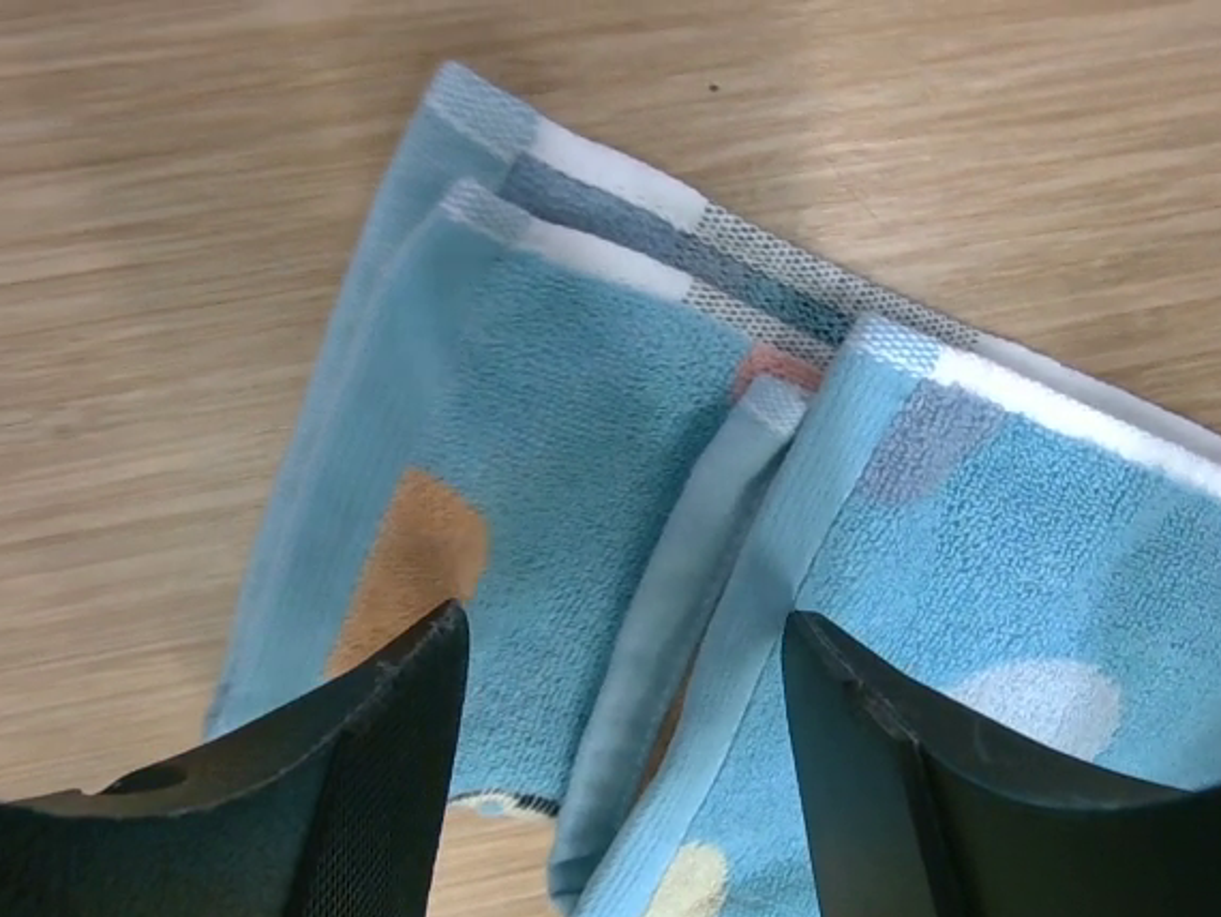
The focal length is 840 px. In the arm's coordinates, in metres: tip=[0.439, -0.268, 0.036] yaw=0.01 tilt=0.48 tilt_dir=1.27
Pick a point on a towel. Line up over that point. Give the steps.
Towel: at (1112, 590)
Going straight down, the gripper lands at: (625, 599)
Error right in the image ≈ 0.099 m
Error up in the image ≈ -0.005 m
Image right, in the arm's axes = (cos(yaw), sin(yaw)) = (cos(0.01), sin(0.01)) = (1.000, 0.010)
Image up, in the arm's axes = (-sin(yaw), cos(yaw)) = (-0.010, 1.000)
Move = error right × image right + error up × image up = 0.099 × (1.000, 0.010) + (-0.005) × (-0.010, 1.000) = (0.099, -0.004) m
Target = tip + move = (0.439, -0.268) + (0.099, -0.004) = (0.538, -0.272) m
Length of the move = √(0.099² + (-0.004)²) = 0.099 m
Lined up to begin with (within 0.02 m)? 0.099 ≥ 0.02, so no
